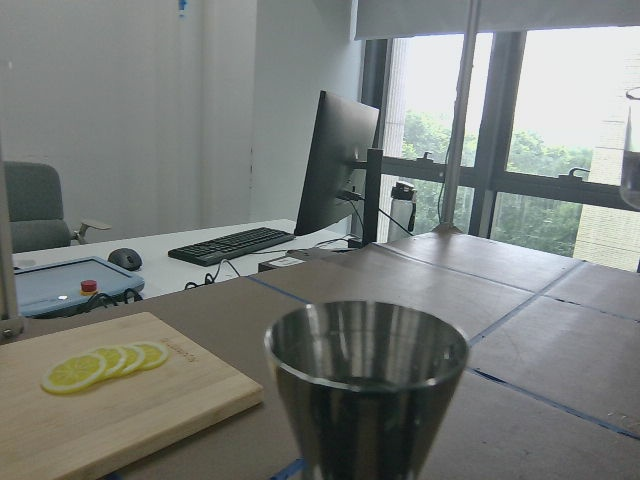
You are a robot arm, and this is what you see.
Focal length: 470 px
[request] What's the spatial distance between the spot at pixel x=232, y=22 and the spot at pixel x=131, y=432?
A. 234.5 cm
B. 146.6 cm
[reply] A
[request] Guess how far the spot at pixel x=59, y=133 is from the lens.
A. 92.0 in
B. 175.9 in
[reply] A
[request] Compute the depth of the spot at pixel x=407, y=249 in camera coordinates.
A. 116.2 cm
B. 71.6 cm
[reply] A
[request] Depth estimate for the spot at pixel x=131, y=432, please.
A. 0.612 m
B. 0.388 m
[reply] B
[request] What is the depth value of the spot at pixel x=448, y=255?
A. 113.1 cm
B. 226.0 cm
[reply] A
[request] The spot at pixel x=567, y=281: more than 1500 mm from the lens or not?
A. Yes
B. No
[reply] B
